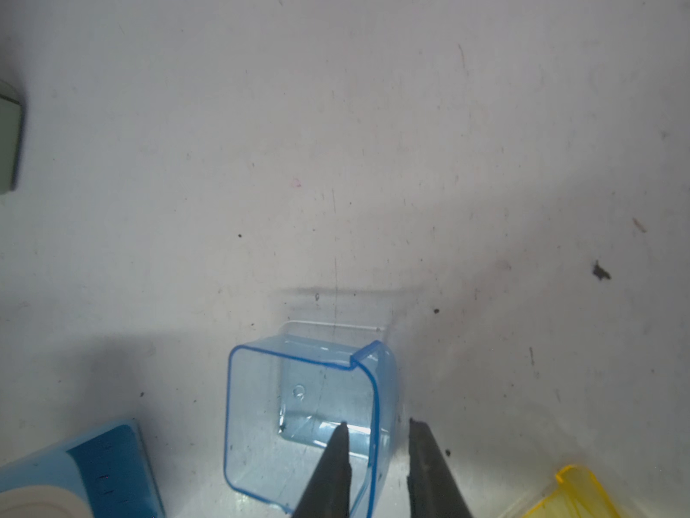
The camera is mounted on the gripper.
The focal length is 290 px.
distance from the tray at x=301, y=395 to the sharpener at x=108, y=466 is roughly 100 millimetres
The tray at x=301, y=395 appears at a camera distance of 120 millimetres.
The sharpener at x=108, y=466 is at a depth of 135 millimetres.
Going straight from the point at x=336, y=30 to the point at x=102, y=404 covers 205 millimetres.
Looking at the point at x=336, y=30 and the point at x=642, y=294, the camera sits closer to the point at x=642, y=294.
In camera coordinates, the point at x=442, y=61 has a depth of 108 millimetres.
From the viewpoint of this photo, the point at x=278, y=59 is 127 millimetres away.
